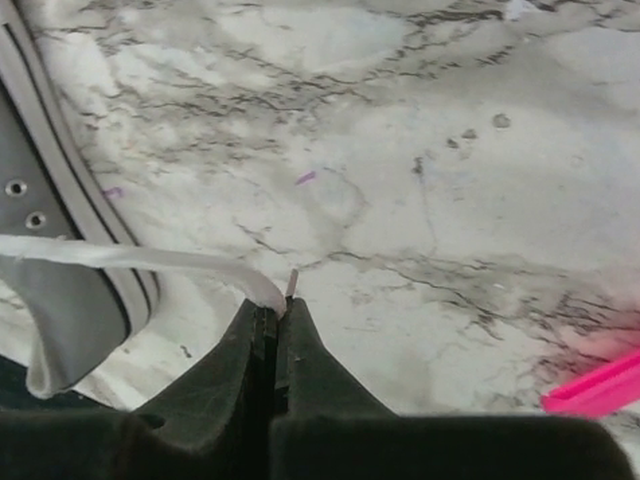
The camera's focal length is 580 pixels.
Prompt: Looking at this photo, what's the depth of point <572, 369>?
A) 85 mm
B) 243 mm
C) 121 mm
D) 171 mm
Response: B

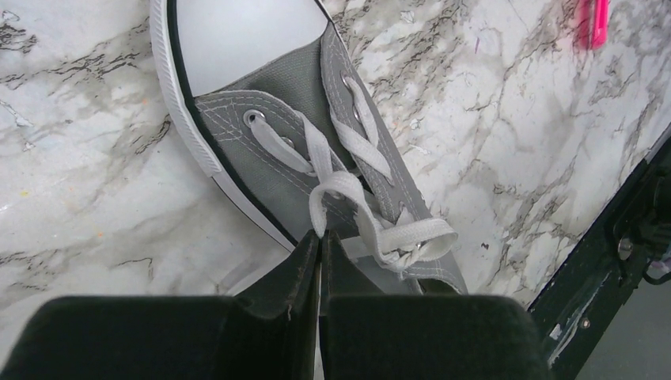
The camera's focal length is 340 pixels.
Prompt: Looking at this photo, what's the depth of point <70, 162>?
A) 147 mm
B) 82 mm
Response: A

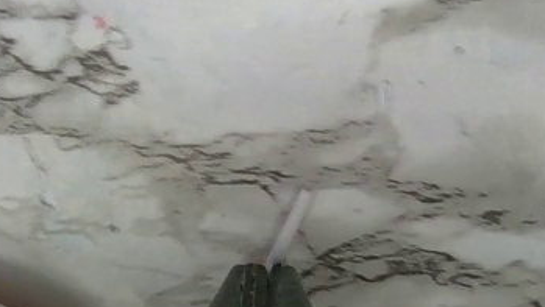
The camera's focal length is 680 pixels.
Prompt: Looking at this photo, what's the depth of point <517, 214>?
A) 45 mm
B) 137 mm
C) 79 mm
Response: B

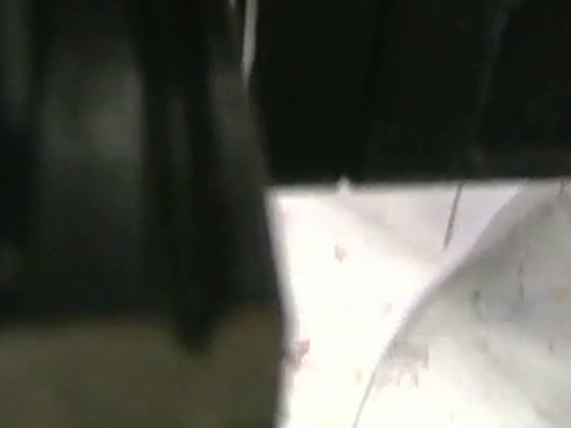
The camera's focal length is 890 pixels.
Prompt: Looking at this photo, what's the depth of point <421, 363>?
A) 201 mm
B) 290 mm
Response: A

